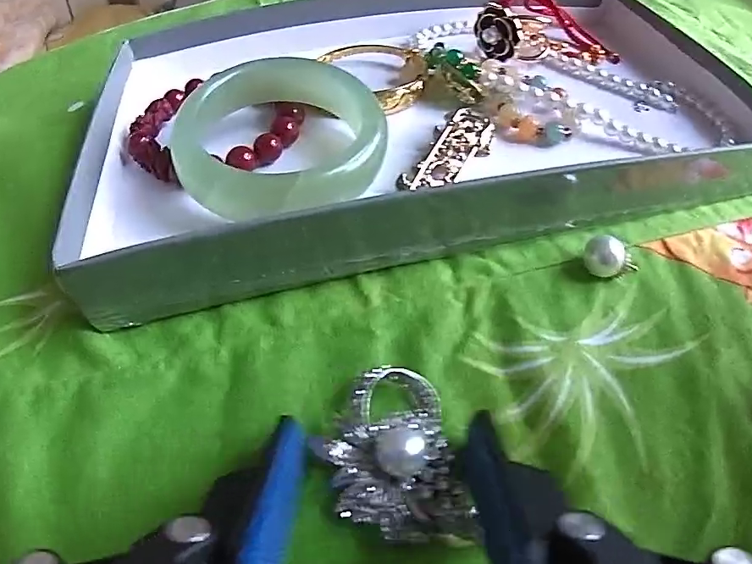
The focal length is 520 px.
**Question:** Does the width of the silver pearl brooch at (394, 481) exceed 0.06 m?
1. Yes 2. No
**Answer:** 2

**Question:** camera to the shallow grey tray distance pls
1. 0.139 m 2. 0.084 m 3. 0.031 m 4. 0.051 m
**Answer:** 1

